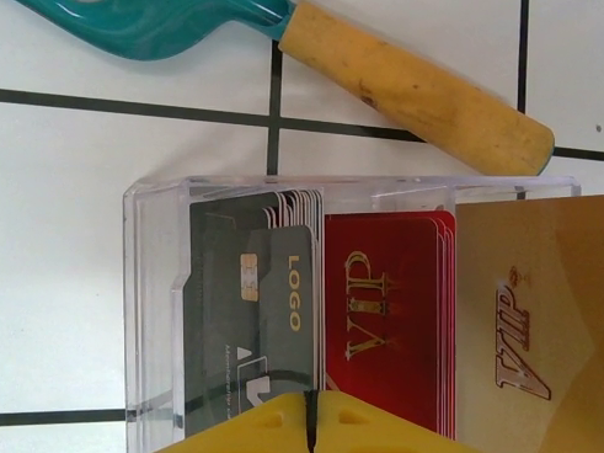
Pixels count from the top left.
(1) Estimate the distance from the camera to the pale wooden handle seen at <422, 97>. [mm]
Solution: 159
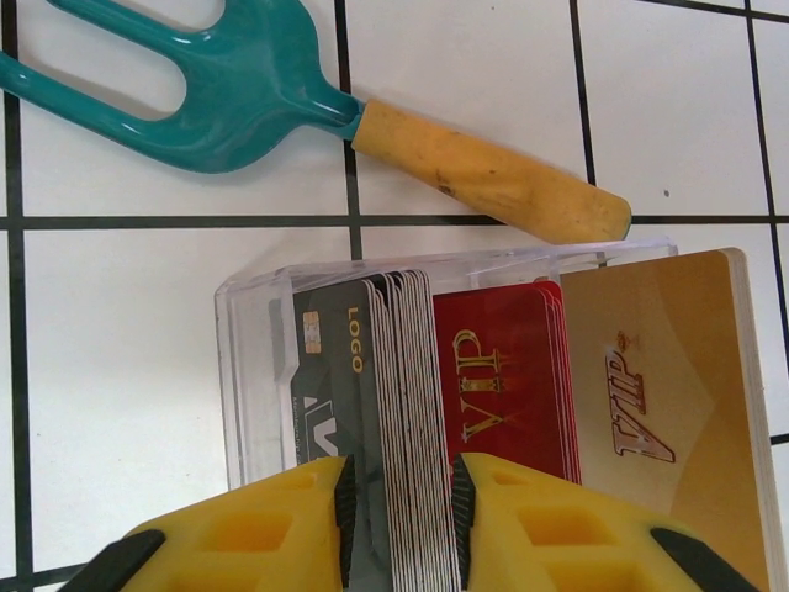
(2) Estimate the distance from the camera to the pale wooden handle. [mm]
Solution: 161
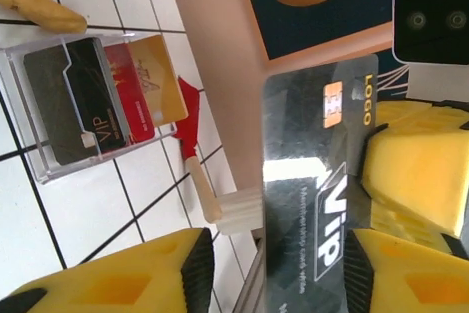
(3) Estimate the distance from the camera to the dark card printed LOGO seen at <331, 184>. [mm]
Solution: 104
